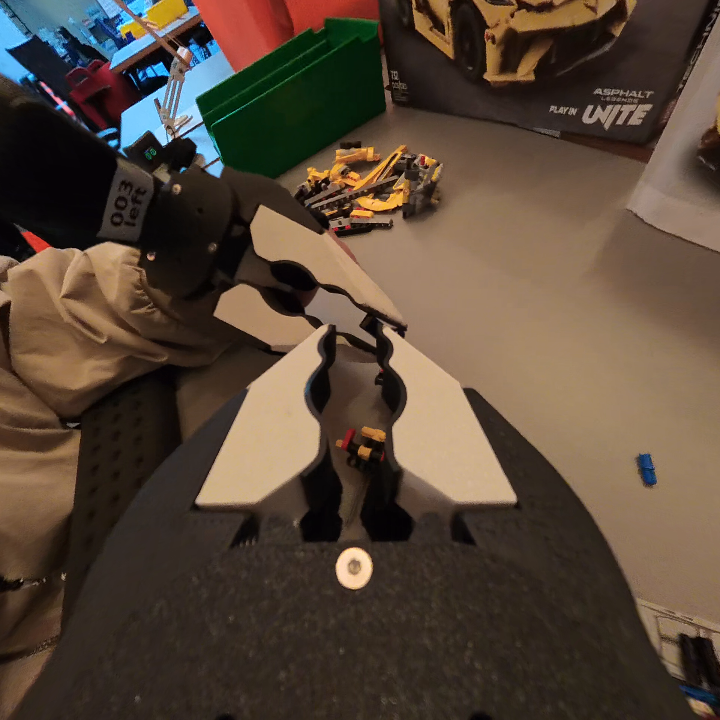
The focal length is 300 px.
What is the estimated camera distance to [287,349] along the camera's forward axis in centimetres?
16.4

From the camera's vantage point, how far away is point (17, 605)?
234mm

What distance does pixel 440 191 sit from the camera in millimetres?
354

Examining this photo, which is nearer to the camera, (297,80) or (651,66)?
(651,66)

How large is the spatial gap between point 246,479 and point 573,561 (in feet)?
0.215

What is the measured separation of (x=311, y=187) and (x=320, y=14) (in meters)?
0.389

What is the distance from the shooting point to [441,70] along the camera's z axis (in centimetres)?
39.9

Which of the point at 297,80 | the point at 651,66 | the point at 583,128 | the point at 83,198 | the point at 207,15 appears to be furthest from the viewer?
the point at 207,15

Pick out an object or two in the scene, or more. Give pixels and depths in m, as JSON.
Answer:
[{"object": "green bin", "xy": [296, 109], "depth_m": 0.449}]

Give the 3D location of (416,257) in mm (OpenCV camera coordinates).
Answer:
(58, -105, 311)

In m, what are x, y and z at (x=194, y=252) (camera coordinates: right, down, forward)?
(-0.093, -0.061, 0.170)

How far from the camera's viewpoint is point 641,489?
16.4cm

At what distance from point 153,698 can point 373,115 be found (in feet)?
2.136

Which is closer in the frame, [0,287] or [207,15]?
[0,287]

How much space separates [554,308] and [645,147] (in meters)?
0.210

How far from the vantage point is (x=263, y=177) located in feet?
0.536

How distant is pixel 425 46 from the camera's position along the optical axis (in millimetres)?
396

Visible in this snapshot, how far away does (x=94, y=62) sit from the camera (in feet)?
7.531
